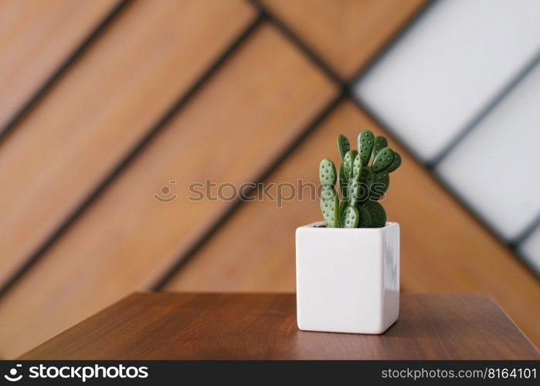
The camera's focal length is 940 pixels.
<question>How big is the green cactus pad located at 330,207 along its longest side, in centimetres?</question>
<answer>3.0 centimetres.</answer>
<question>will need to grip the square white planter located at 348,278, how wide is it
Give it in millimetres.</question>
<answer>74 millimetres.</answer>
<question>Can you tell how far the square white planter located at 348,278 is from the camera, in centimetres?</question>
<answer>67.1 centimetres.</answer>
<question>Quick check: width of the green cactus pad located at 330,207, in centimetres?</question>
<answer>1.3 centimetres.</answer>
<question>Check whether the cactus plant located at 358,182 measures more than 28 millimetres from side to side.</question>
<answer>Yes.</answer>
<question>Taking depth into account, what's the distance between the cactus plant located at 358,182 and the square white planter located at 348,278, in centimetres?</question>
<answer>7.0 centimetres.</answer>
